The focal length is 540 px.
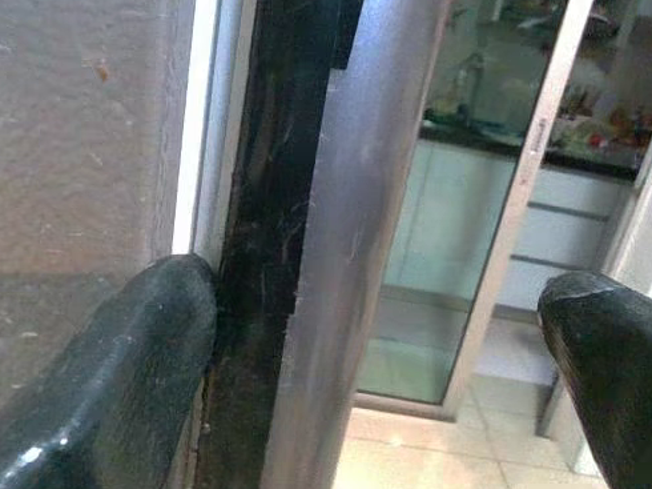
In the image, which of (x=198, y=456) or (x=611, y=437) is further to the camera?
(x=198, y=456)

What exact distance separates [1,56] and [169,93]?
0.026 meters

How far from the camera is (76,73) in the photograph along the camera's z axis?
0.088 meters

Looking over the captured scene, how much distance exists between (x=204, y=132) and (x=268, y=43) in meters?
0.018

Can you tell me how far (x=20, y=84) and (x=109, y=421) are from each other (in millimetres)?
58

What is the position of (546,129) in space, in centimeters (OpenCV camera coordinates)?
(42.4, -22.1, 102.4)

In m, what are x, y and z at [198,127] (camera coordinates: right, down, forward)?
(-0.021, -0.019, 0.088)

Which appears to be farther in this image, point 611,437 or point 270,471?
point 270,471

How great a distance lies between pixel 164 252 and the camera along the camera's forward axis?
3.83 inches

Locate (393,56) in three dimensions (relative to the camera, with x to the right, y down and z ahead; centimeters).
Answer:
(1.1, -3.0, 8.4)

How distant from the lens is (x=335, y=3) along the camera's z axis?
0.079 meters

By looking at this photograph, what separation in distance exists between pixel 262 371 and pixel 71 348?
0.037 metres

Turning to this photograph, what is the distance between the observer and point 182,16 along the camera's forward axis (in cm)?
8.4

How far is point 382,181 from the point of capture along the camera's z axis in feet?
0.304

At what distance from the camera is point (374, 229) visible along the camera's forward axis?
0.096 metres

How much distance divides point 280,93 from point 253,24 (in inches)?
0.43

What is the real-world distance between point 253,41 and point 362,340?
2.32 inches

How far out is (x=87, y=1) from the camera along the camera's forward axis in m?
0.084

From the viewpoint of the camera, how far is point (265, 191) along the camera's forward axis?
86mm

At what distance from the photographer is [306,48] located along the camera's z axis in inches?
3.21
